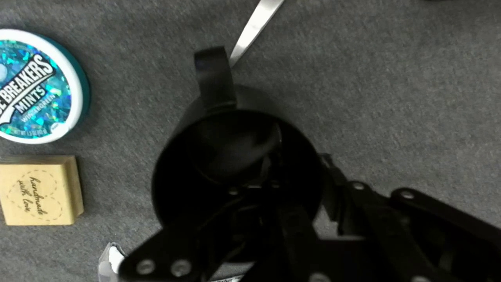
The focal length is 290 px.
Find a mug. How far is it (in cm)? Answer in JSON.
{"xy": [235, 146], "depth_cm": 22.7}
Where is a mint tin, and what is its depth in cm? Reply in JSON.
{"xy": [37, 88], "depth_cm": 20.0}
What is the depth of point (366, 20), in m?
0.221
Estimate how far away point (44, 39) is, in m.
0.192
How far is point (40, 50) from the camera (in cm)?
19.2
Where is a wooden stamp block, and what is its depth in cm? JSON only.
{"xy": [39, 192], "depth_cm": 21.9}
